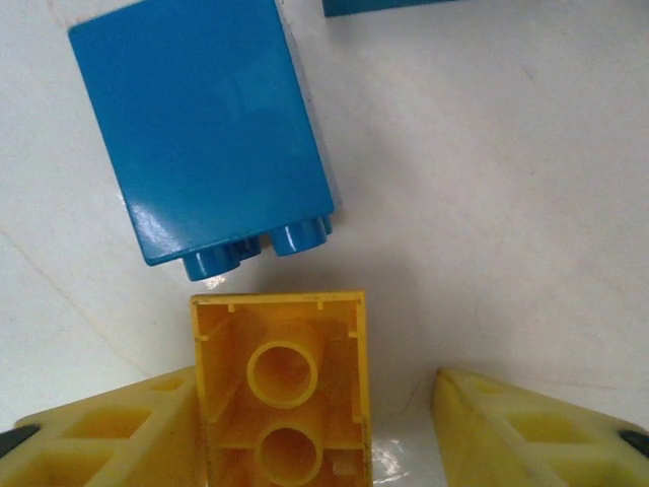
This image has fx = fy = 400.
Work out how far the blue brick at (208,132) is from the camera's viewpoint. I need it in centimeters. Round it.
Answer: 6
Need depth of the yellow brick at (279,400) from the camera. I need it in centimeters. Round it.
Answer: 7
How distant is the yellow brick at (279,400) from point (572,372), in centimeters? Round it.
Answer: 7
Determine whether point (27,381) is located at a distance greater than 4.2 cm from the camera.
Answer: yep
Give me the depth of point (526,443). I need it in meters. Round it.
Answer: 0.06
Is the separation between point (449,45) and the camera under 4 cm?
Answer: nope
